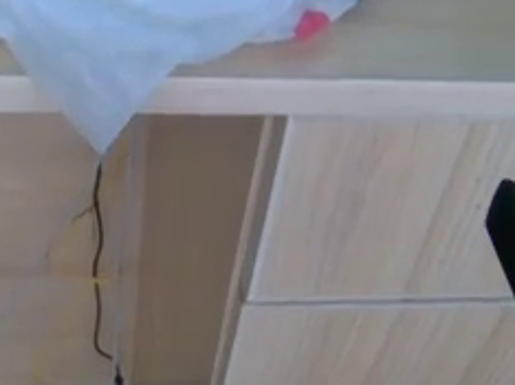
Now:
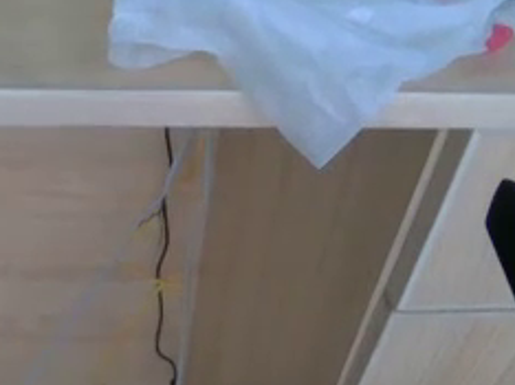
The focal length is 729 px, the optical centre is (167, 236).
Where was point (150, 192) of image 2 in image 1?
[81, 189]
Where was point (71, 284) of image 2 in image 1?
[9, 281]
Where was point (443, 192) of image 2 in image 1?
[270, 181]
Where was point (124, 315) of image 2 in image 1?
[65, 312]
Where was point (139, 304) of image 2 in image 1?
[79, 301]
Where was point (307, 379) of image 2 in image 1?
[193, 373]
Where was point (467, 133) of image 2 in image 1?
[283, 119]
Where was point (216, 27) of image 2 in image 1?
out of view
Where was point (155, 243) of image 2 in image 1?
[89, 239]
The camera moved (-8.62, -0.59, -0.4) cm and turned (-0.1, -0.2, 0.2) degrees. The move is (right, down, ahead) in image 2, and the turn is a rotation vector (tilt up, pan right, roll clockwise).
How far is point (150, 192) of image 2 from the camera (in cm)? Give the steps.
In image 1: (81, 189)
Lens distortion: small
With the camera's turn undone = (81, 189) rotated by (0.1, 0.2, -0.2) degrees = (83, 188)
Parallax in x = 83 − 150 = -67 px
Pixels from centre = 83 − 167 = -84 px
Depth = (focal length × move right − pixels from centre × move ahead) / parallax = (729 × (-8.62) − (-84) × (-0.4)) / (-67) = (-6283.98 − 33.6) / (-67) = -6317.58 / (-67) = 94.3 cm
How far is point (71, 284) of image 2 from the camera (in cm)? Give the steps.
In image 1: (9, 281)
Lens distortion: small
With the camera's turn undone = (9, 281) rotated by (0.1, 0.2, -0.2) degrees = (12, 280)
Parallax in x = 12 − 71 = -59 px
Pixels from centre = 12 − 167 = -155 px
Depth = (focal length × move right − pixels from centre × move ahead) / parallax = (729 × (-8.62) − (-155) × (-0.4)) / (-59) = (-6283.98 − 62) / (-59) = -6345.98 / (-59) = 107.6 cm
